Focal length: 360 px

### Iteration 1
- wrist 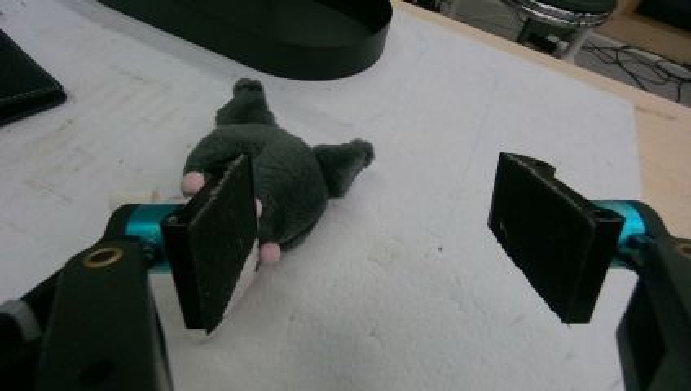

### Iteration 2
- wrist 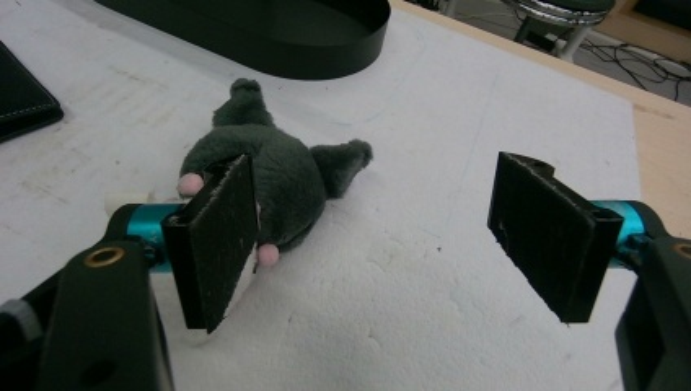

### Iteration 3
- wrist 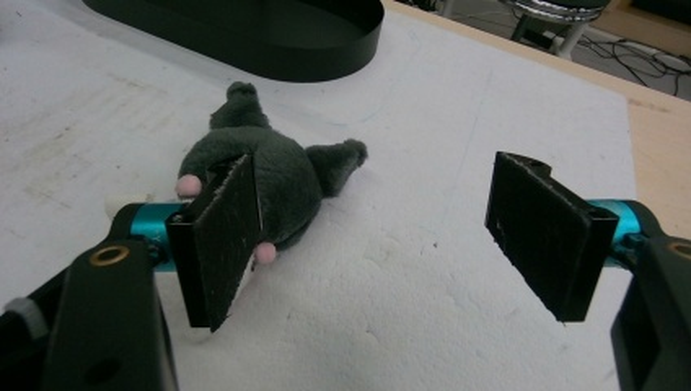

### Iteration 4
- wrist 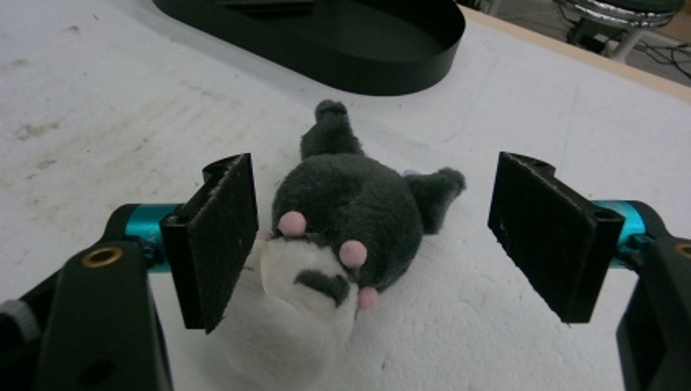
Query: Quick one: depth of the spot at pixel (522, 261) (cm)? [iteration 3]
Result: The spot at pixel (522, 261) is at a depth of 9.6 cm.
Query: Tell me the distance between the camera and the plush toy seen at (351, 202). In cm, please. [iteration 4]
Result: The plush toy seen at (351, 202) is at a depth of 13.7 cm.
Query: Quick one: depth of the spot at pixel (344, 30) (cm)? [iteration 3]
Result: The scene depth at the spot at pixel (344, 30) is 33.7 cm.
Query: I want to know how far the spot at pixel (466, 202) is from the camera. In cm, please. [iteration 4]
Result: Seen from the camera, the spot at pixel (466, 202) lies at a depth of 21.1 cm.
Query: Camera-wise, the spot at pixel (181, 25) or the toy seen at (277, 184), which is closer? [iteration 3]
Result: Comparing how far the spot at pixel (181, 25) and the toy seen at (277, 184) are from the camera, the nearer is the toy seen at (277, 184).
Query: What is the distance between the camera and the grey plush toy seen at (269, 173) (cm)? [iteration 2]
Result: The range from the camera to the grey plush toy seen at (269, 173) is 14.9 cm.
